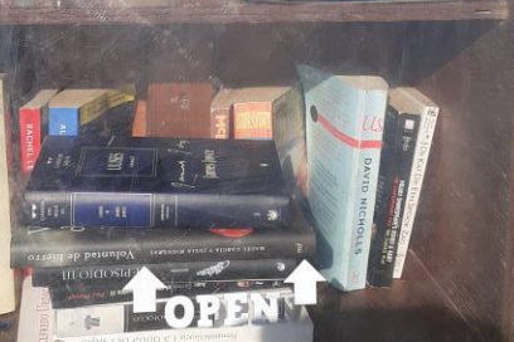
| depth to the plastic cover panel at column 200, row 35 | 39.4 inches |
| spatial distance the spot at pixel column 276, row 263 to the wooden frame at column 209, row 20 | 7.4 inches |
| the spot at pixel column 360, row 204 distance from lens | 40.3 inches |
| distance the plastic cover panel at column 200, row 35 to the book cover at column 159, row 247 | 6.5 inches |
